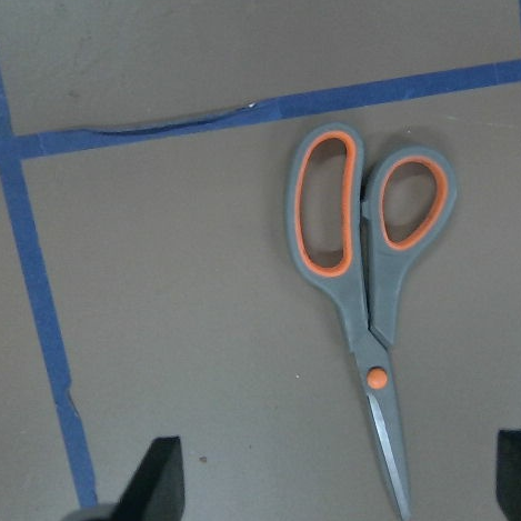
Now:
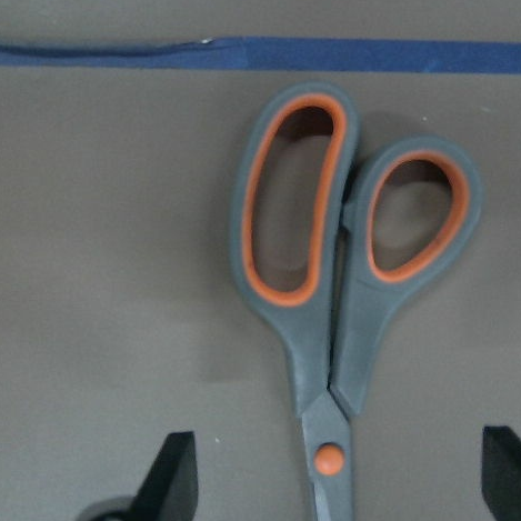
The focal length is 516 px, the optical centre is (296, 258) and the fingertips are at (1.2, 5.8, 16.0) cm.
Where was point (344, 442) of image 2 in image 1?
[386, 365]
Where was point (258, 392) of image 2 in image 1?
[320, 339]
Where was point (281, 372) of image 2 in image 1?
[335, 322]
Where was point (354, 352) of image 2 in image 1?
[383, 301]
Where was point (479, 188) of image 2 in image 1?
[453, 175]
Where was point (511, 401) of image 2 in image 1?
[501, 321]
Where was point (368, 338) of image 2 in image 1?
[391, 290]
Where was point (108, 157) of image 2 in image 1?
[196, 194]
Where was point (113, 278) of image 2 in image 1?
[210, 275]
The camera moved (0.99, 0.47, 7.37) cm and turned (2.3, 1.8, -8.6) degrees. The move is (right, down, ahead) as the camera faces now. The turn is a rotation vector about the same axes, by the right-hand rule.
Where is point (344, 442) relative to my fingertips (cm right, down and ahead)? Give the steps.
Match in image 1: (386, 365)
Lens distortion: small
Corrected for the turn = (386, 365) rotated by (-2.3, -1.8, 8.6) degrees = (352, 397)
Shift in y = 397 - 442 = -45 px
Pixels from centre = 397 - 258 = 139 px
Depth = (focal length × move down - pixels from centre × move ahead) / shift = (516 × 0.47 - 139 × 7.37) / (-45) = (242.52 - 1024.43) / (-45) = -781.91 / (-45) = 17.4 cm
Right of the camera = (x - centre x) × depth / focal length = (344 - 296) × 17.4 / 516 = 1.6 cm
Down from the camera = (y - centre y) × depth / focal length = (442 - 258) × 17.4 / 516 = 6.2 cm
From the fingertips = (right, down, depth) - fingertips = (1.6, 6.2, 17.4) - (1.2, 5.8, 16.0) = (0.4, 0.4, 1.4) cm
Between the fingers? maybe
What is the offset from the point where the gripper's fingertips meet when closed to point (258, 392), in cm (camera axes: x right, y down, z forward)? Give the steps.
Match in image 1: (320, 339)
Lens distortion: small
Corrected for the turn = (320, 339) rotated by (-2.3, -1.8, 8.6) degrees = (290, 362)
Shift in x = 290 - 258 = 32 px
Pixels from centre = 290 - 296 = -6 px
Depth = (focal length × move right - pixels from centre × move ahead) / shift = (516 × 0.99 - (-6) × 7.37) / 32 = (510.84 - (-44.22)) / 32 = 555.06 / 32 = 17.3 cm
Right of the camera = (x - centre x) × depth / focal length = (258 - 296) × 17.3 / 516 = -1.3 cm
Down from the camera = (y - centre y) × depth / focal length = (392 - 258) × 17.3 / 516 = 4.5 cm
From the fingertips = (right, down, depth) - fingertips = (-1.3, 4.5, 17.3) - (1.2, 5.8, 16.0) = (-2.5, -1.3, 1.3) cm
Between the fingers? maybe
